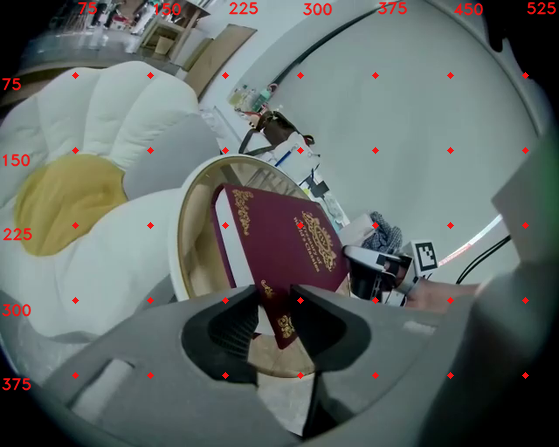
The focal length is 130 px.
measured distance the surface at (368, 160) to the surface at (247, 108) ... 90.4 centimeters
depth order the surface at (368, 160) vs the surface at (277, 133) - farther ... the surface at (277, 133)
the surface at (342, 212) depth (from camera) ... 77.6 centimeters
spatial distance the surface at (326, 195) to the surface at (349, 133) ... 42.8 centimeters
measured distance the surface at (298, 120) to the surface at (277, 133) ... 18.9 centimeters
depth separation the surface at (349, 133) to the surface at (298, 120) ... 13.2 centimeters
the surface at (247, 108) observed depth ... 78.4 centimeters
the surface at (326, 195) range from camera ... 75.2 centimeters
